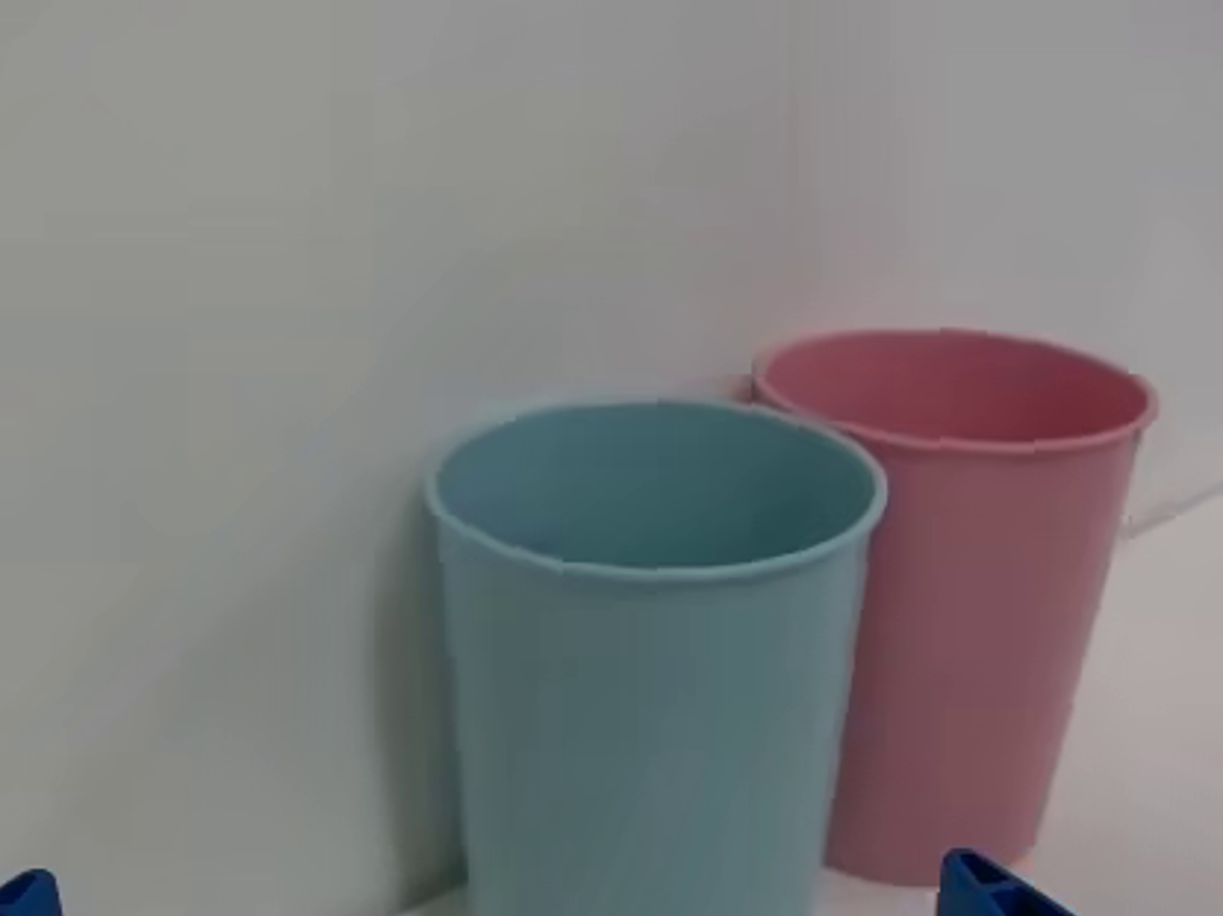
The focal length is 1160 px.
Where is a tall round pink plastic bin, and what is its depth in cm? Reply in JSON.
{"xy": [988, 566], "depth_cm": 46.3}
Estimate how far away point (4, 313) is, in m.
0.36
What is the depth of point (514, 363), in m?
0.47
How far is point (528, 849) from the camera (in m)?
0.43
